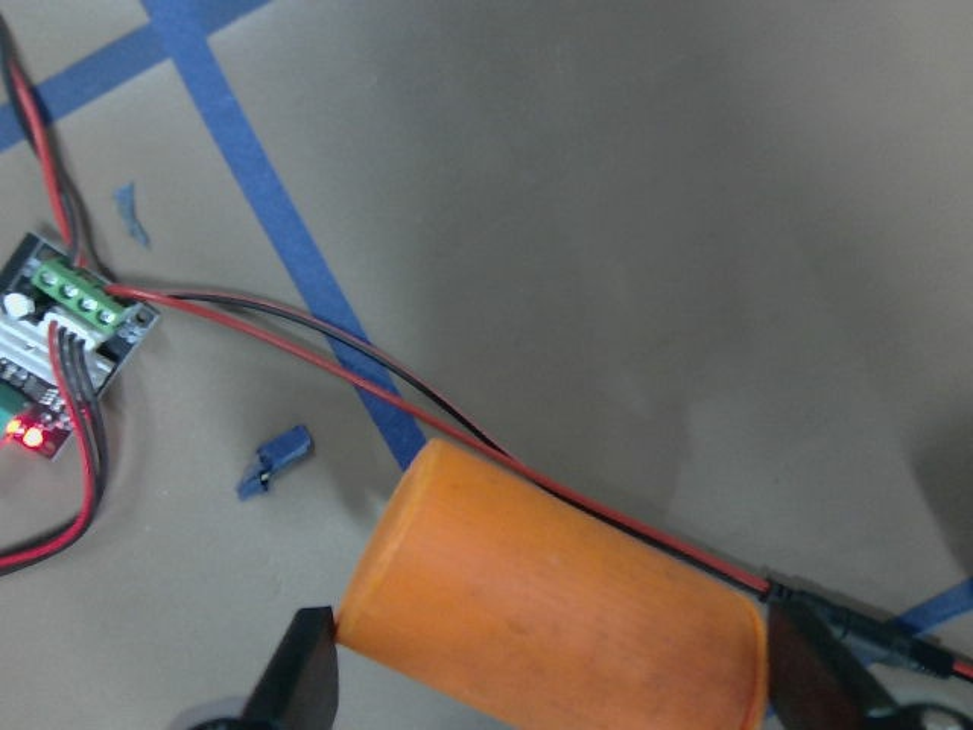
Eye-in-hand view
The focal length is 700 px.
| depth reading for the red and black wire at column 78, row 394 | 17.4 centimetres |
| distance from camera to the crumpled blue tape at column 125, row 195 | 18.2 centimetres |
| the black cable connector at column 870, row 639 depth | 20.0 centimetres |
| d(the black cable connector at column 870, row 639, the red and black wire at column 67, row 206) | 24.5 centimetres |
